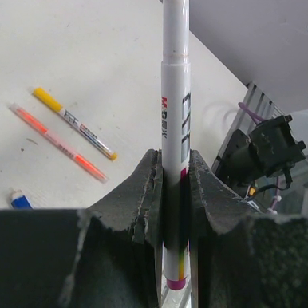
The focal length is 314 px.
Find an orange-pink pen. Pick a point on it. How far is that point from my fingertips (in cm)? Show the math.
Where the fingertips would meet: pixel (176, 157), depth ≈ 14.9 cm
Orange-pink pen: pixel (57, 142), depth ≈ 39.6 cm
Forward = object depth − fingertip depth = 39.6 − 14.9 = 24.7 cm
Right of the fingertips ≈ -15.2 cm
Down from the fingertips ≈ 1.1 cm
Distance = √(forward² + right² + down²) = √(24.7² + (-15.2)² + 1.1²) = 29.0 cm
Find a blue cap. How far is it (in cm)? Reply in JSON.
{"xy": [21, 201], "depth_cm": 33.3}
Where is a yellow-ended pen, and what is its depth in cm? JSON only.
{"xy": [73, 122], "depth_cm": 42.5}
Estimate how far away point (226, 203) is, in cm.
8.3
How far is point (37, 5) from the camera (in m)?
0.504
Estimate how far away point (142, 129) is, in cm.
50.1
